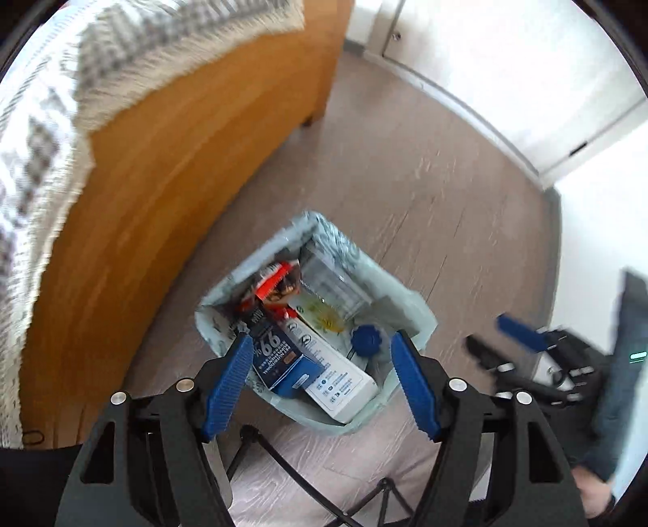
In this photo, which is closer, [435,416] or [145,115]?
[435,416]

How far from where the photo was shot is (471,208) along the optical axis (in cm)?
61.3

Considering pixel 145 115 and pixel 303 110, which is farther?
pixel 303 110

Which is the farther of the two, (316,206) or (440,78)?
(440,78)

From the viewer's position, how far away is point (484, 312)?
21.81 inches

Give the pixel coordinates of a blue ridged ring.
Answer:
[367,340]

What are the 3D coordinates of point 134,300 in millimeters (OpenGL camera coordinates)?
(-287, -44, -305)

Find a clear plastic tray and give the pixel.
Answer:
[332,279]

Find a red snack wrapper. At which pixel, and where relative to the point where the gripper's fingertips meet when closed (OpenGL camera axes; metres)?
(279, 279), offset (-0.054, 0.025, -0.198)

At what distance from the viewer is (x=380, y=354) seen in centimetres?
37.7

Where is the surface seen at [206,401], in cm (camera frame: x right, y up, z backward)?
(-3.7, -4.2, -6.8)

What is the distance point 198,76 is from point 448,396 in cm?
30.9

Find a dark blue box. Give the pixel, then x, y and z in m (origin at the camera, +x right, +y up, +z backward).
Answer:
(276, 356), at (-0.053, -0.100, -0.283)

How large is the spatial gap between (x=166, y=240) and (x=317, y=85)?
17.13 inches

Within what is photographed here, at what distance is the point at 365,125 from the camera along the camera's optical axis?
2.028 feet

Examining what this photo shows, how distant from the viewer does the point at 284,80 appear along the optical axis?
31.7 cm

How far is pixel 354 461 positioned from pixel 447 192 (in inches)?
28.55

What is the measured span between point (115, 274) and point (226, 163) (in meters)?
0.24

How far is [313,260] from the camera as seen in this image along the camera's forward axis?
0.35 m

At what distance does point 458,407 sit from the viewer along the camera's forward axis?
0.201 ft

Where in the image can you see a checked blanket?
(60, 81)

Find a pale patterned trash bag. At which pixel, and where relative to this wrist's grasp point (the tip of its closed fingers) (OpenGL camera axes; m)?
(408, 320), offset (0.122, -0.032, -0.196)

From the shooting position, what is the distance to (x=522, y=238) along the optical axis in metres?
0.63
